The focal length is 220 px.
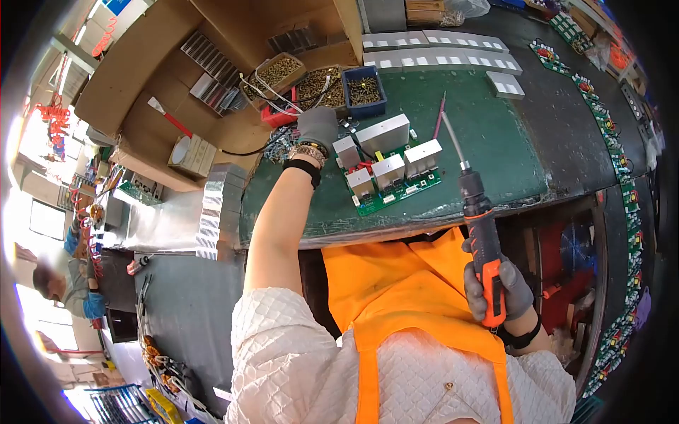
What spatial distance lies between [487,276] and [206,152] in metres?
0.744

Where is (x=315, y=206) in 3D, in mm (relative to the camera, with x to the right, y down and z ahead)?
(-54, 4, 485)

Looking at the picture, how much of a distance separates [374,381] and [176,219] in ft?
2.568

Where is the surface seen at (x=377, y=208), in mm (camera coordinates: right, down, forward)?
(79, 9, 446)

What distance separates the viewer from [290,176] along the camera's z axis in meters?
0.362

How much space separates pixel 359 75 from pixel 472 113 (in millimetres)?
317

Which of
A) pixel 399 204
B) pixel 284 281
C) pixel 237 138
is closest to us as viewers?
pixel 284 281

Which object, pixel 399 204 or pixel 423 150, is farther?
pixel 399 204

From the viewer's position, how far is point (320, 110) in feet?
1.409

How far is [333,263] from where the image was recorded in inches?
22.13

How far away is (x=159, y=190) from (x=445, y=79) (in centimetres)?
106.2

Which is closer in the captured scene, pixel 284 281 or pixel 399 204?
pixel 284 281

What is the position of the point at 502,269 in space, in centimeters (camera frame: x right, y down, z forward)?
(19.2, 7.8, 19.5)

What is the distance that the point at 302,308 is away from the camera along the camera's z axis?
23.7 cm

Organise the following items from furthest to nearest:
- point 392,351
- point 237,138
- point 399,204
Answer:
point 237,138, point 399,204, point 392,351

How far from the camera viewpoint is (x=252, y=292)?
22.9 centimetres

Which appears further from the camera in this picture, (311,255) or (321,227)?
(311,255)

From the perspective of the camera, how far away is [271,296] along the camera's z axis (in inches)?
9.00

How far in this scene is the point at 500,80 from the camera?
41.1 centimetres

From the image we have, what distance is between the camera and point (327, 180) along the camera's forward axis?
489mm

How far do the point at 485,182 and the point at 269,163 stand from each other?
527 mm

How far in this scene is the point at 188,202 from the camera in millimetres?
634

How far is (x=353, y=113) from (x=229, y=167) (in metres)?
0.336
